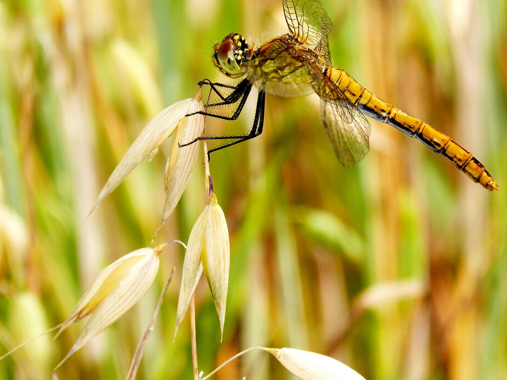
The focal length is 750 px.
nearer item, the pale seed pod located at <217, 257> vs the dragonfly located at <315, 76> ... The pale seed pod
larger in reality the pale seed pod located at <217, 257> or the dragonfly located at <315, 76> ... The dragonfly
